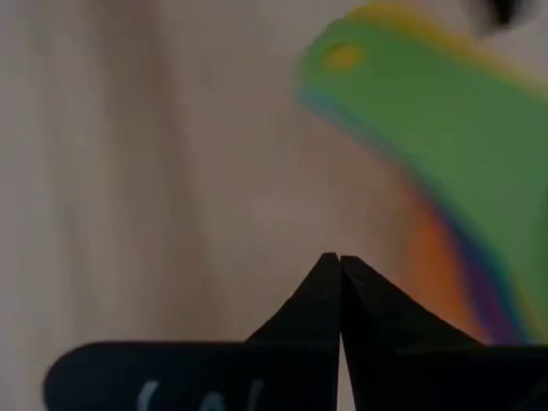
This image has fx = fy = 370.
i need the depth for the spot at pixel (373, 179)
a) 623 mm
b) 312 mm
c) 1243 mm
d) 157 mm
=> d
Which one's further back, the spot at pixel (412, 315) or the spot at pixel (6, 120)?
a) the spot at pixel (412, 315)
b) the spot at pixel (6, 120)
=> b
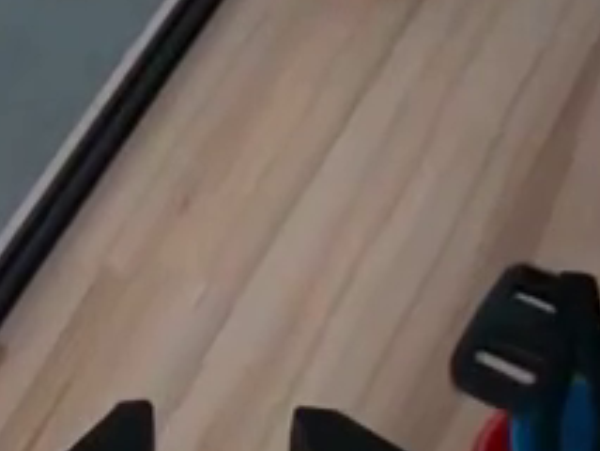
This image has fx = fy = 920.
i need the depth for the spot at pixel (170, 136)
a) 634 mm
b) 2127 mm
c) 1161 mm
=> a
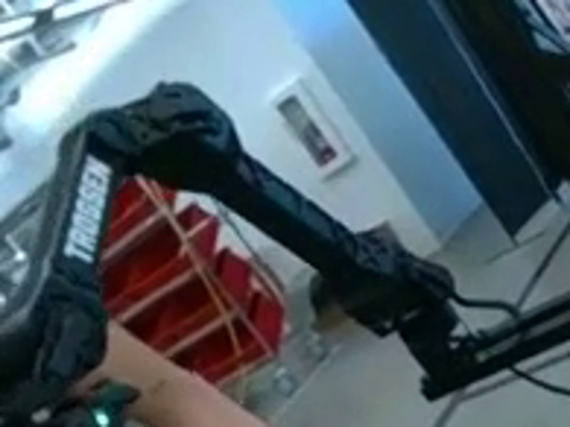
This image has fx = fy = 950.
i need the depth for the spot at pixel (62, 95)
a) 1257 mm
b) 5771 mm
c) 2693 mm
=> b
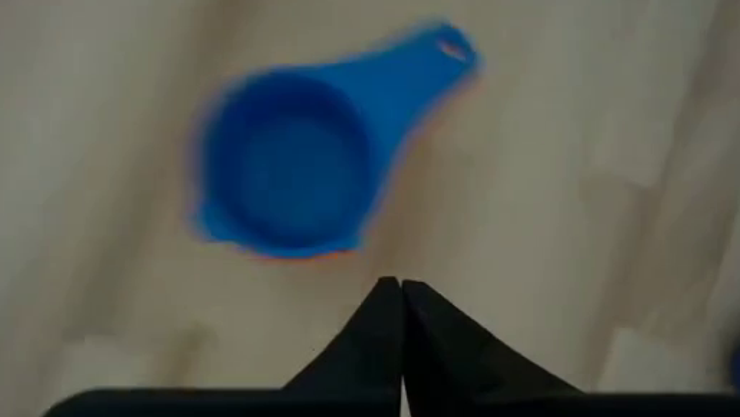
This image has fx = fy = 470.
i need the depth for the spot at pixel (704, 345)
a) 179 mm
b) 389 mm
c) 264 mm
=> c
